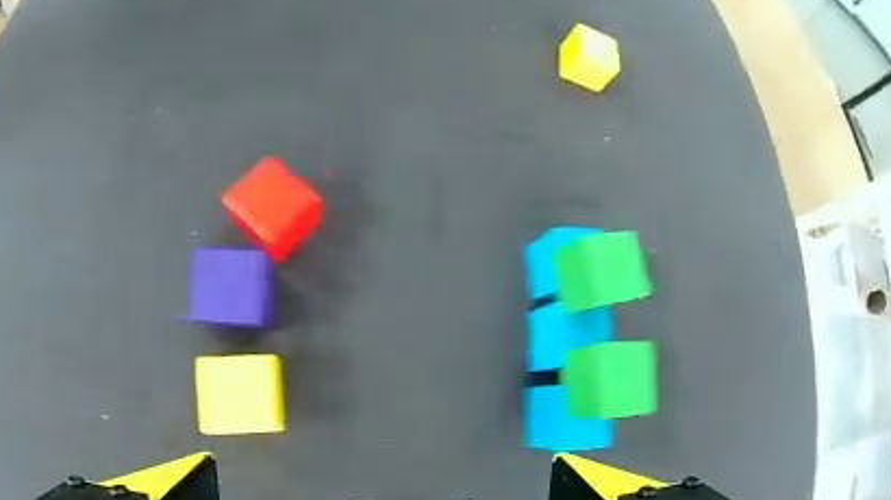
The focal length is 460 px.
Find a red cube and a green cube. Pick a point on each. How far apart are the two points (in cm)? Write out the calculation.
Red cube: at (279, 207), depth: about 18.3 cm
Green cube: at (611, 379), depth: about 16.4 cm
Difference across the image: about 14.9 cm
Depth difference = 18.3 - 16.4 = 1.9 cm
Straight-line distance = sqrt(difference across the image^2 + depth difference^2) = sqrt(14.9^2 + 1.9^2) = 15.0 cm
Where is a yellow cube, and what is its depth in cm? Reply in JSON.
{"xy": [240, 390], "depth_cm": 16.5}
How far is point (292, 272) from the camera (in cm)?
20.9
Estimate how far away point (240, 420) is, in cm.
16.3
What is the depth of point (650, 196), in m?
0.259
